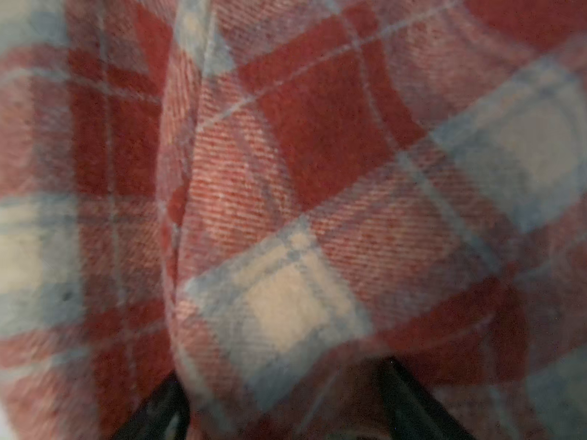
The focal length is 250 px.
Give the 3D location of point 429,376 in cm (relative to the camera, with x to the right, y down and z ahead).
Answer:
(4.8, 5.2, 8.9)

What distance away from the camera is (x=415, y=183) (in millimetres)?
84

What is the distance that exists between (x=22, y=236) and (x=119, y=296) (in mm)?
30

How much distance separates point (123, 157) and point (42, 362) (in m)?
0.063

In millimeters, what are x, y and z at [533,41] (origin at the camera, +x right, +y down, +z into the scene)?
(78, -55, 87)

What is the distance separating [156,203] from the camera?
0.275 feet

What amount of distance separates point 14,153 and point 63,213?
0.019 m

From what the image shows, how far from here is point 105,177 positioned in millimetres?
77

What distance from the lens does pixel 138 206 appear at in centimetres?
8.3

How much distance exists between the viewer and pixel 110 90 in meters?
0.078

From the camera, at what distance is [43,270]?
0.226ft

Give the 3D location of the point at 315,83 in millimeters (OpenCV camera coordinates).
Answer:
(7, -41, 82)

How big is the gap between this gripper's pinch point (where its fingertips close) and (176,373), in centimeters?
3.7

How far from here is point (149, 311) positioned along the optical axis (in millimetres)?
87

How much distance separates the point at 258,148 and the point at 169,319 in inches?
2.42

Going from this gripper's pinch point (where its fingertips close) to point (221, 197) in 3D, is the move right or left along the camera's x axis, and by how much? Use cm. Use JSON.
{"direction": "left", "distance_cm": 1.8}

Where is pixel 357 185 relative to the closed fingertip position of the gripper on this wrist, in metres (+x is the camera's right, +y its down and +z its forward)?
(0.026, -0.064, -0.009)

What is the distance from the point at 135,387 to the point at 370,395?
80 mm

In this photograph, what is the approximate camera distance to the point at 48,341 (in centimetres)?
7.0

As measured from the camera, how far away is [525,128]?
8.4 cm

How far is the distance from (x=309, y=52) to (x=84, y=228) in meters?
0.089
